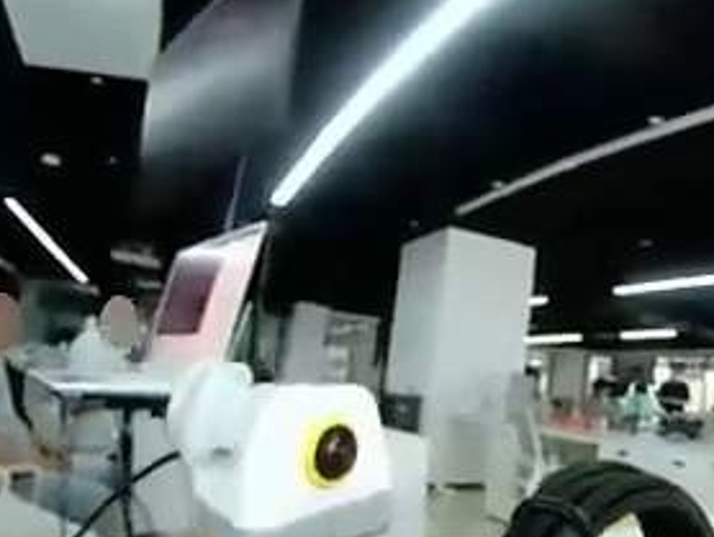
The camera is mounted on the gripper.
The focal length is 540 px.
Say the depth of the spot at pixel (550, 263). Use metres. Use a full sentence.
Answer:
Seen from the camera, the spot at pixel (550, 263) lies at a depth of 5.470 metres.
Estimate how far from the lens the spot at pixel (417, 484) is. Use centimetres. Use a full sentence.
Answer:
Along the camera's viewing axis, the spot at pixel (417, 484) is 211.4 centimetres out.
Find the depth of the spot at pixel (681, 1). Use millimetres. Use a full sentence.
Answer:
The spot at pixel (681, 1) has a depth from the camera of 2028 millimetres.
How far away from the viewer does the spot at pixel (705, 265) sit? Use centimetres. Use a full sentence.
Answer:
Measured from the camera, the spot at pixel (705, 265) is 440.4 centimetres away.
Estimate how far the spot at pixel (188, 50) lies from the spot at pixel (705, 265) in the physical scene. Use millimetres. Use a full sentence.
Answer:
A straight line from the spot at pixel (705, 265) to the spot at pixel (188, 50) would be 4961 millimetres long.
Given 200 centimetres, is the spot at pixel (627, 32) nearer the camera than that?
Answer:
Nope.
